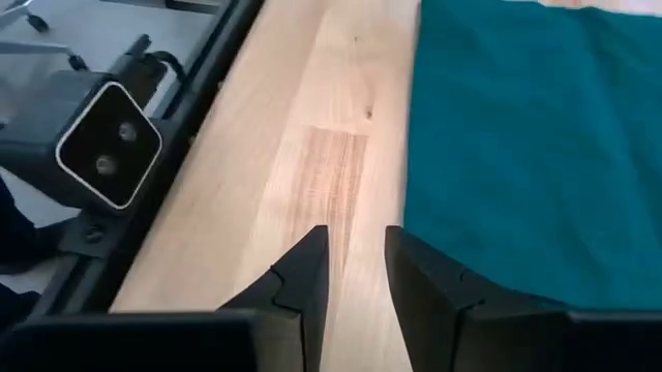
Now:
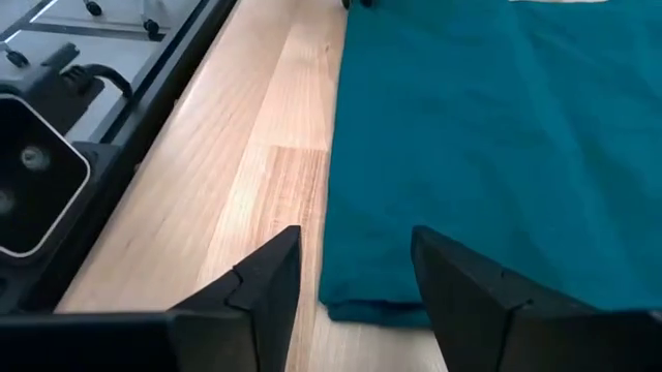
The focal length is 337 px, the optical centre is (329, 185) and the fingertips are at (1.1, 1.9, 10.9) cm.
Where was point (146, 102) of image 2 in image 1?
[198, 83]
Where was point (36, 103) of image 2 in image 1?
[125, 87]
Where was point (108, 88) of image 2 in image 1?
[168, 71]
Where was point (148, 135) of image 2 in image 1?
[201, 113]
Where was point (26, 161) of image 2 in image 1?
[121, 134]
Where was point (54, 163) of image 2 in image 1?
[138, 136]
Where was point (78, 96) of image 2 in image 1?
[148, 79]
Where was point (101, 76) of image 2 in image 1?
[164, 61]
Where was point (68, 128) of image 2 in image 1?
[143, 107]
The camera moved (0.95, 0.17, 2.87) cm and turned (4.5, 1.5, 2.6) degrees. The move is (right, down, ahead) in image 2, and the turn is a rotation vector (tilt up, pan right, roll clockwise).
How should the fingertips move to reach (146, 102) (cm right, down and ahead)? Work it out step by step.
Match in image 1: (198, 83)
Lens distortion: small
With the camera's turn undone = (198, 83) rotated by (-4.5, -1.5, -2.6) degrees = (187, 116)
Parallax in x = 187 − 146 = 41 px
Pixels from centre = 187 − 329 = -142 px
Depth = (focal length × move right − pixels from centre × move ahead) ÷ parallax = (337 × 0.95 − (-142) × 2.87) ÷ 41 = (320.15 − (-407.54)) ÷ 41 = 727.69 ÷ 41 = 17.7 cm
Right of the camera = (x − centre x) × depth ÷ focal length = (146 − 329) × 17.7 ÷ 337 = -9.6 cm
Down from the camera = (y − centre y) × depth ÷ focal length = (102 − 185) × 17.7 ÷ 337 = -4.4 cm
Offset = (right, down, depth) − fingertips = (-9.6, -4.4, 17.7) − (1.1, 1.9, 10.9) = (-10.7, -6.3, 6.8) cm
Between the fingers? no
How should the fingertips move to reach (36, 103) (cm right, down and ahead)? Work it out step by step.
Match in image 1: (125, 87)
Lens distortion: small
With the camera's turn undone = (125, 87) rotated by (-4.5, -1.5, -2.6) degrees = (113, 123)
Parallax in x = 113 − 36 = 77 px
Pixels from centre = 113 − 329 = -216 px
Depth = (focal length × move right − pixels from centre × move ahead) ÷ parallax = (337 × 0.95 − (-216) × 2.87) ÷ 77 = (320.15 − (-619.92)) ÷ 77 = 940.07 ÷ 77 = 12.2 cm
Right of the camera = (x − centre x) × depth ÷ focal length = (36 − 329) × 12.2 ÷ 337 = -10.6 cm
Down from the camera = (y − centre y) × depth ÷ focal length = (103 − 185) × 12.2 ÷ 337 = -3.0 cm
Offset = (right, down, depth) − fingertips = (-10.6, -3.0, 12.2) − (1.1, 1.9, 10.9) = (-11.7, -4.9, 1.3) cm
Between the fingers? no
